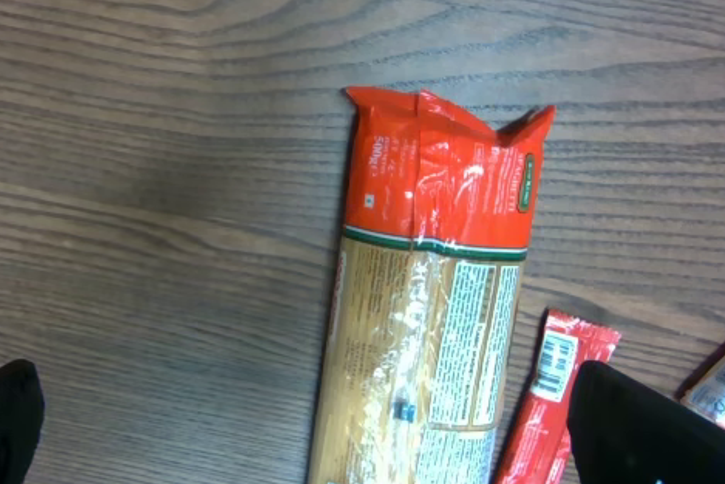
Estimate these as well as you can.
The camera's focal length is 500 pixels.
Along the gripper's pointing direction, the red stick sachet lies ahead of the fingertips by 5 in.
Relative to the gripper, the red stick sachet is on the right.
